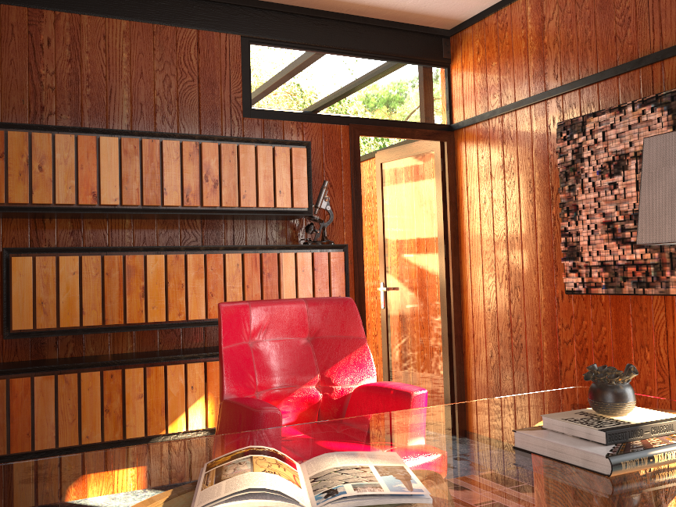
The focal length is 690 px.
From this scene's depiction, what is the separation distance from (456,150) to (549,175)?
0.84 m

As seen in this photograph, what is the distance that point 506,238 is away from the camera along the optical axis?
3958mm

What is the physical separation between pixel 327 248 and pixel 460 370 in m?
1.31

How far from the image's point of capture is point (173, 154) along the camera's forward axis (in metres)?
3.27

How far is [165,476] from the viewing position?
1442 mm

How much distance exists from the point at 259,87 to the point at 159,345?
4.94ft

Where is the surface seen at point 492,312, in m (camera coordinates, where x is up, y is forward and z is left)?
(-0.34, 4.08, -0.91)

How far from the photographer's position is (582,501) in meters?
1.21

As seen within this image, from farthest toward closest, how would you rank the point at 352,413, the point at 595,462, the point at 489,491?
the point at 352,413, the point at 595,462, the point at 489,491

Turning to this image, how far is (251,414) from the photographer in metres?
2.06

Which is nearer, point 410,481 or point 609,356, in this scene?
point 410,481

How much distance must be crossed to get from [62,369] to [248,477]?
209 centimetres

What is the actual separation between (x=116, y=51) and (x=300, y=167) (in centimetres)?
110

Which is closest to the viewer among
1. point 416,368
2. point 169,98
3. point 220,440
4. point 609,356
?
point 220,440

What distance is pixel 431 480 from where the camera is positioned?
1.36m

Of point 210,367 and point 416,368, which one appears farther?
point 416,368

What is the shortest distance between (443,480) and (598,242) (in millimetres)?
2223

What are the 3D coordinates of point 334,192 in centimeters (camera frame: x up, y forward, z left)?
(35, 400, 2)

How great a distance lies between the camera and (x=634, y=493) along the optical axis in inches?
48.9

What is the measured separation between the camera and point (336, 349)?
8.75 feet

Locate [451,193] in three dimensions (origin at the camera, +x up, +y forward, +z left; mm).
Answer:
(379, 4352, -713)

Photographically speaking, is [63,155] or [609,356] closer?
[63,155]

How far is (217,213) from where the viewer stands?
3.38 metres
